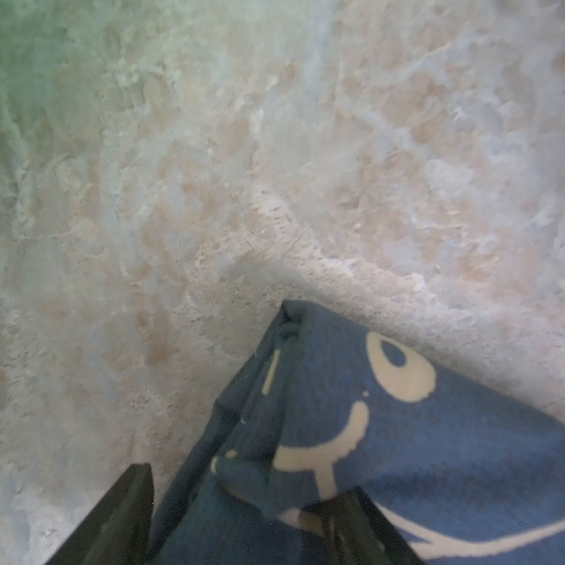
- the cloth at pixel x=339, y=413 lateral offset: 0.023 metres right.
